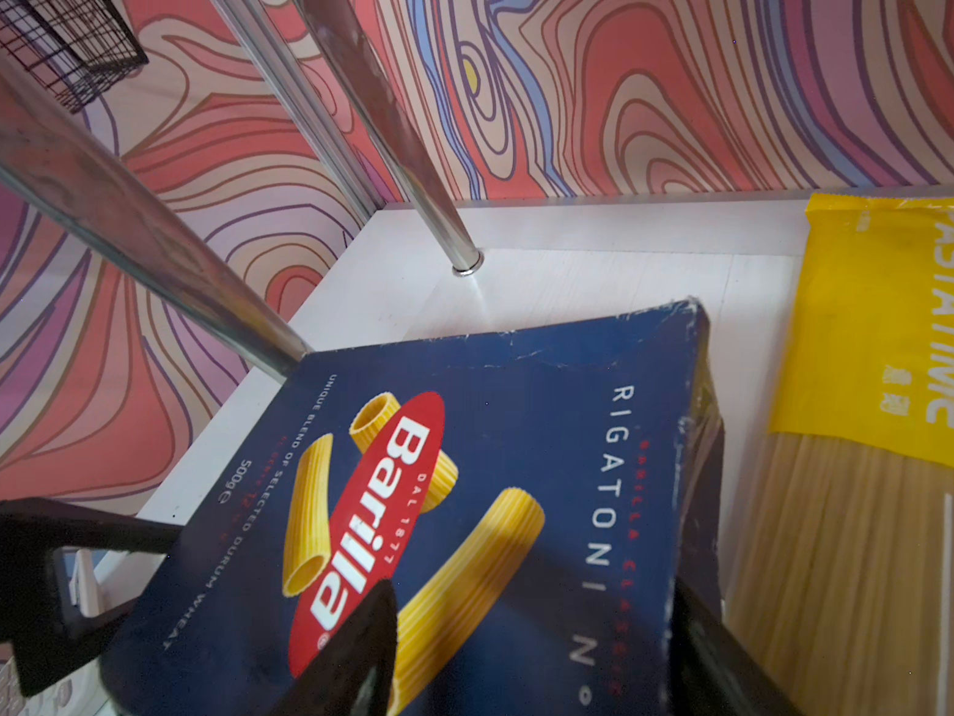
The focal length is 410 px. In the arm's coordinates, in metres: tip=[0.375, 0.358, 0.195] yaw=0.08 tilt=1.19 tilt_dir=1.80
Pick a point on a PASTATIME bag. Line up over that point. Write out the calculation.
PASTATIME bag: pixel (896, 356)
Going straight down, the gripper lands at: (518, 599)
Error right in the image ≈ 0.145 m
Error up in the image ≈ 0.093 m
Image right, in the arm's axes = (cos(yaw), sin(yaw)) = (cos(0.08), sin(0.08)) = (0.997, 0.080)
Image up, in the arm's axes = (-sin(yaw), cos(yaw)) = (-0.080, 0.997)
Move = error right * image right + error up * image up = 0.145 * (0.997, 0.080) + 0.093 * (-0.080, 0.997) = (0.137, 0.104) m
New position = tip + move = (0.375, 0.358) + (0.137, 0.104) = (0.512, 0.462) m
Distance to move = sqrt(0.137^2 + 0.104^2) = 0.172 m
Lined up already (within 0.02 m)? 0.172 >= 0.02, so no
